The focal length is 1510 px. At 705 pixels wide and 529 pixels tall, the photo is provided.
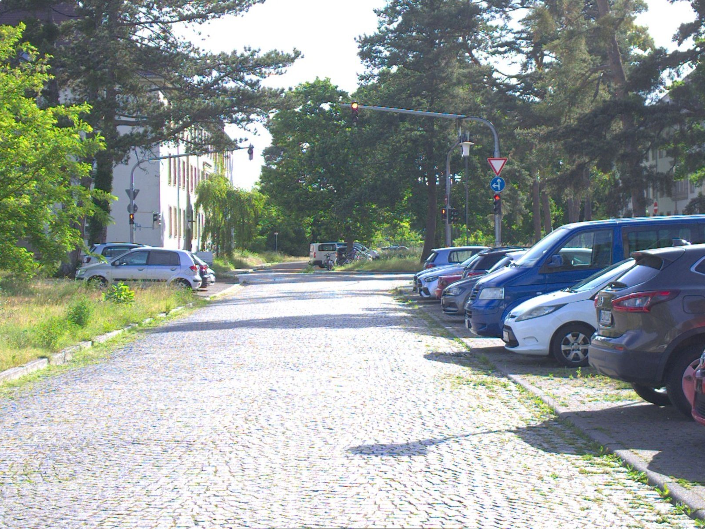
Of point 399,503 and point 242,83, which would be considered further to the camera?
point 242,83

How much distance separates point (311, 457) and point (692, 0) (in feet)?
117

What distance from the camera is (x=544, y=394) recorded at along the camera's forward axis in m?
16.2

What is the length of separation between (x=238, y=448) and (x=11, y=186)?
33490 millimetres

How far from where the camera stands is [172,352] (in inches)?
878

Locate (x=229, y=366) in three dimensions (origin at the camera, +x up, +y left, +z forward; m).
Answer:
(-1.28, 1.57, 19.23)

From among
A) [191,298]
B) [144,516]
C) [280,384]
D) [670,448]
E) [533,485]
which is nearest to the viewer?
[144,516]

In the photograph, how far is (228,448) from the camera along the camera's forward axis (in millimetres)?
11410

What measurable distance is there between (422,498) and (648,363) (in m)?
4.79

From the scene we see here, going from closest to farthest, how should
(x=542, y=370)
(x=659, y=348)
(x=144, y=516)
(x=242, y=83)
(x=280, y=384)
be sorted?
(x=144, y=516) → (x=659, y=348) → (x=280, y=384) → (x=542, y=370) → (x=242, y=83)

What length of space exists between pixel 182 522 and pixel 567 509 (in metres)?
2.29

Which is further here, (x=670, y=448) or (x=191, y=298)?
(x=191, y=298)

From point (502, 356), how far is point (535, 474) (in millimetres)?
11211

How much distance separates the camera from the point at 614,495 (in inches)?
385

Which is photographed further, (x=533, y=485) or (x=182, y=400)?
(x=182, y=400)

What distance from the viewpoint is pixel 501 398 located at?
52.4 ft

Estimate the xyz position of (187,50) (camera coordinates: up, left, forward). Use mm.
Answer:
(9723, 7534, 68862)

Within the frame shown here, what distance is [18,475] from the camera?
1040cm

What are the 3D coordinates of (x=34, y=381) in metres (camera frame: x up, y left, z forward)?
(-1.40, 3.83, 18.19)

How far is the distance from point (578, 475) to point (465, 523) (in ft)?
7.84

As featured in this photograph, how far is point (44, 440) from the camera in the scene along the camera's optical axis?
1209 centimetres

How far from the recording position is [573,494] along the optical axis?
31.6 ft

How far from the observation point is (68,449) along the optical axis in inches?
451
